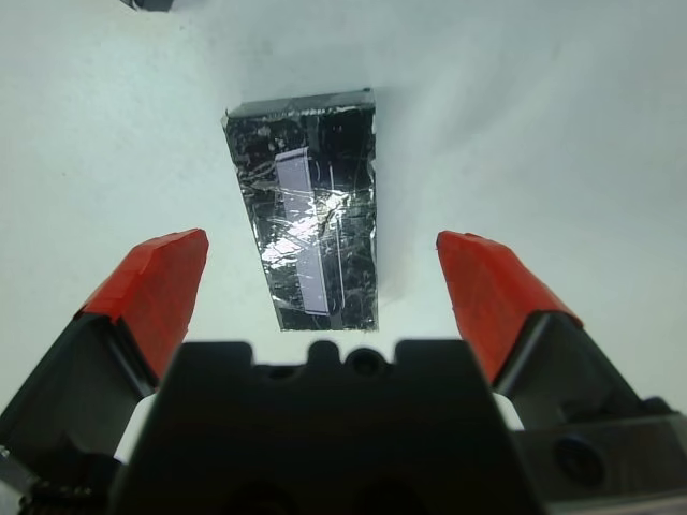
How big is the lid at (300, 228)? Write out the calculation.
True size ≈ 12.3 cm
Edges: (298, 97), (302, 330)
Size in the image = √((302 − 298)² + (330 − 97)²) = 233 px
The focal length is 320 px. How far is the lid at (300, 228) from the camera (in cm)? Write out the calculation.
Distance from the camera = focal length × true size / size in the image = 320 × 12.3 / 233 = 16.9 cm
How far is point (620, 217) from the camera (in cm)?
16.4
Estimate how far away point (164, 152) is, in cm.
16.3
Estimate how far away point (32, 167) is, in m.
0.175
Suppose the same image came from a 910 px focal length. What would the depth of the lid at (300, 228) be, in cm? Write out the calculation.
Distance from the camera = focal length × true size / size in the image = 910 × 12.3 / 233 = 48.0 cm
